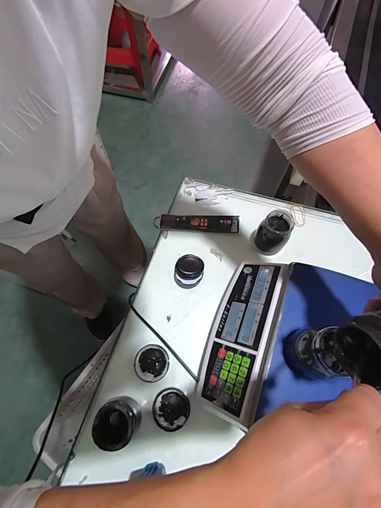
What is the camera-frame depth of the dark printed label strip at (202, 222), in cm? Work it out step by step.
Opposite edges: (154, 219), (239, 221)
Real size across the line of sight: about 19.8 cm
Size in the image = sqrt((239 - 154)^2 + (221 - 219)^2) = 85 px
Focal length: about 250 px
Distance from the camera = focal length * real size / size in the image = 250 * 19.8 / 85 = 58.2 cm
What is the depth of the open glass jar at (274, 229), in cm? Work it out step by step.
Opposite edges: (289, 213), (260, 250)
Real size across the line of sight: about 9.8 cm
Size in the image = sqrt((289 - 260)^2 + (250 - 213)^2) = 47 px
Distance from the camera = focal length * real size / size in the image = 250 * 9.8 / 47 = 52.1 cm
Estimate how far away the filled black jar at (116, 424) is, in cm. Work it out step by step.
Opposite edges: (117, 397), (117, 451)
Real size across the line of sight: about 8.8 cm
Size in the image = 451 - 397 = 54 px
Distance from the camera = focal length * real size / size in the image = 250 * 8.8 / 54 = 40.7 cm
